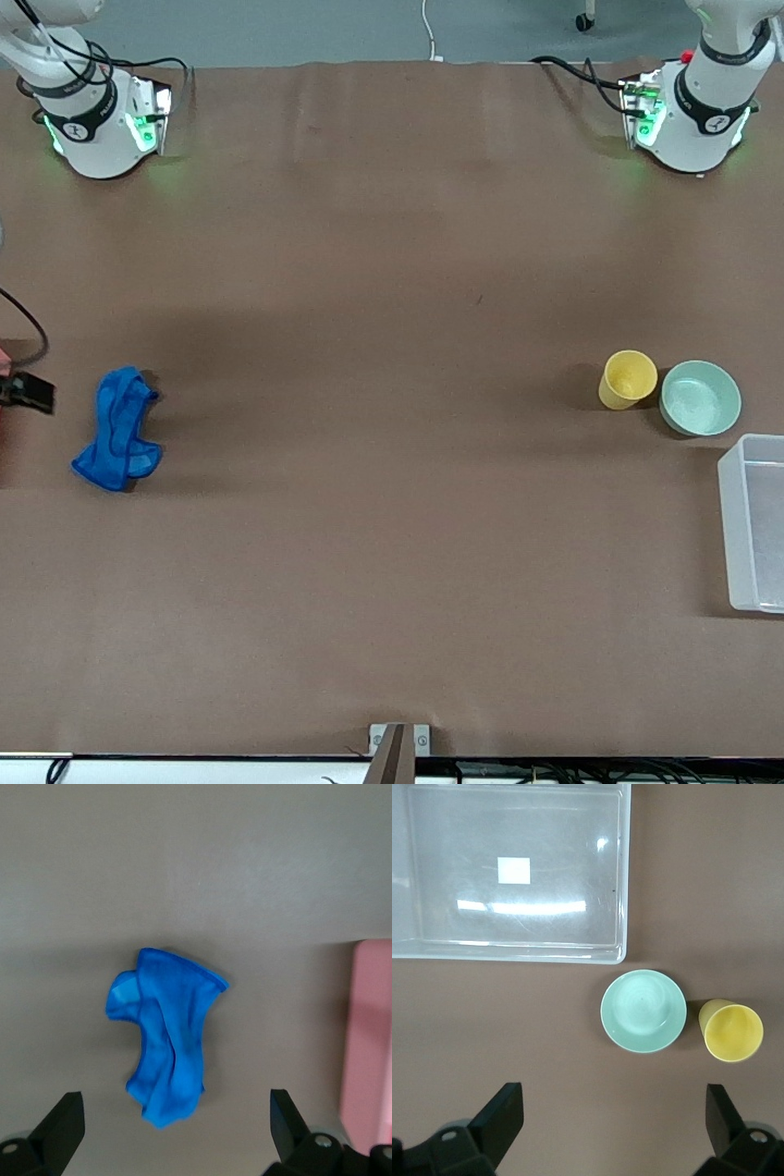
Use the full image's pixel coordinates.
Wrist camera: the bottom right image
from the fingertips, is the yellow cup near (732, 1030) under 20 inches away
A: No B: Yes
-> B
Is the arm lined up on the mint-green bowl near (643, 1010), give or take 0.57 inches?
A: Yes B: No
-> B
